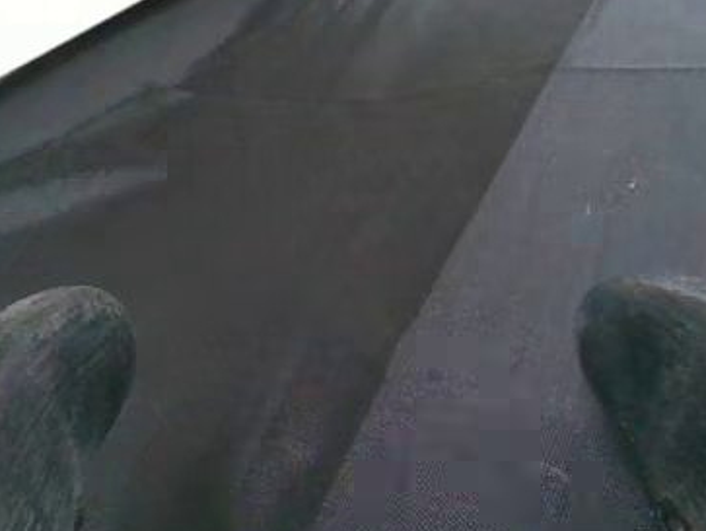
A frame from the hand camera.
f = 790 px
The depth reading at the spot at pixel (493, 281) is 15.7 cm.
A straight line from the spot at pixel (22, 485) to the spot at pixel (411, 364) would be 8.1 cm long.
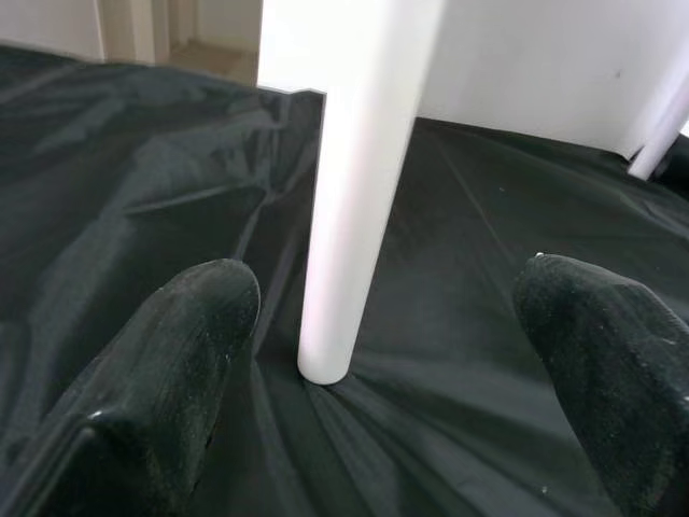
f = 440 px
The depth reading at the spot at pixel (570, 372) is 7.9 cm.
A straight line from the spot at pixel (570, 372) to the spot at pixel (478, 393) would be 15.7 cm long.
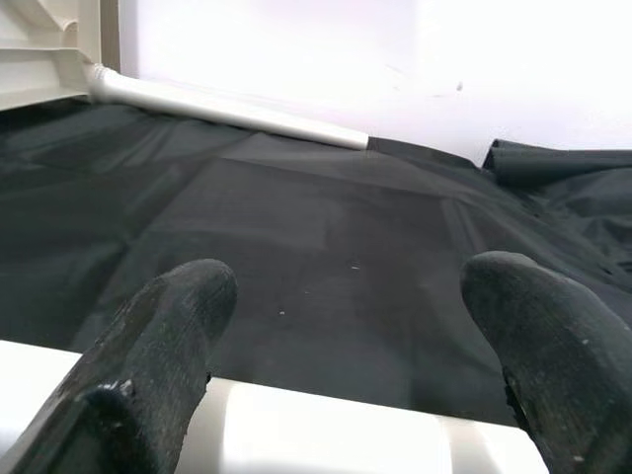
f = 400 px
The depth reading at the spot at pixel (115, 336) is 6.4 cm.
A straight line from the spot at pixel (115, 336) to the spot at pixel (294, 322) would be 11.2 cm long.
